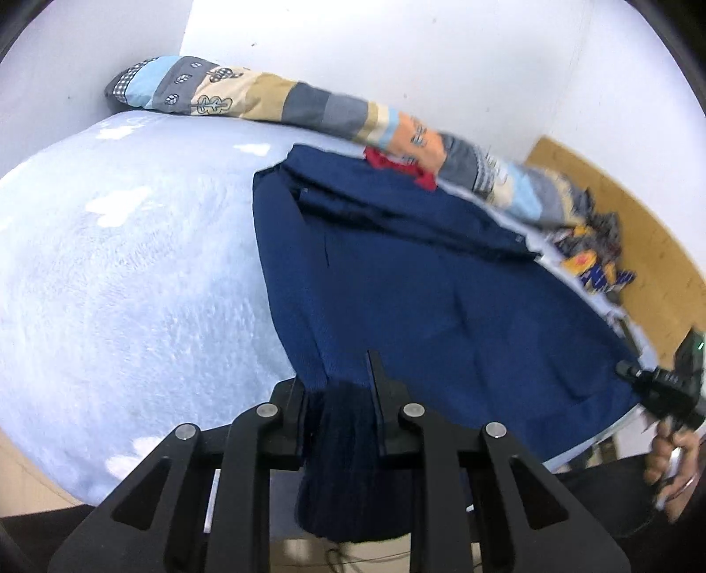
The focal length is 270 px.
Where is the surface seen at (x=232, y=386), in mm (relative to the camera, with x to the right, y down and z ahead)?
(-67, 61, 152)

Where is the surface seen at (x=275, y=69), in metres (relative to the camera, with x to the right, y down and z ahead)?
(-0.275, -0.936, 0.851)

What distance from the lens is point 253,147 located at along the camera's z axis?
44.7cm

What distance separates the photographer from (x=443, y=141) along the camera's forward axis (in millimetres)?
683

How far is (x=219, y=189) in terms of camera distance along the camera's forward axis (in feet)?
0.997

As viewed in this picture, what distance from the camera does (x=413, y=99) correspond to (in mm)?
977

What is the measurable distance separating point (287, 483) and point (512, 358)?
0.248 m

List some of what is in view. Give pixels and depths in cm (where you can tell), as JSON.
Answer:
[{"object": "wooden board", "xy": [640, 221]}, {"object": "pale blue fleecy bed cover", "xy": [132, 273], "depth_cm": 17.8}, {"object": "large navy blue cotton garment", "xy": [441, 282], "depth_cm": 28.0}]

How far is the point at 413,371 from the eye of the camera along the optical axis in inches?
7.74

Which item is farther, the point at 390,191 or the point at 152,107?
the point at 152,107

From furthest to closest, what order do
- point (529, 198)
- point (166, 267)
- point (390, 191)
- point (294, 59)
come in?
point (294, 59), point (529, 198), point (390, 191), point (166, 267)

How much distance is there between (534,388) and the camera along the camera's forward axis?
0.721ft

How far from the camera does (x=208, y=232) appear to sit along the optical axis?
9.51 inches

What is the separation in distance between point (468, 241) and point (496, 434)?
34.8 centimetres

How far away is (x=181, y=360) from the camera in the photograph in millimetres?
150

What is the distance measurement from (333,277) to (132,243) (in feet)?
0.643

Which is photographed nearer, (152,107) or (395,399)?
(395,399)

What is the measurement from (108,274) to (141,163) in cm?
26.0
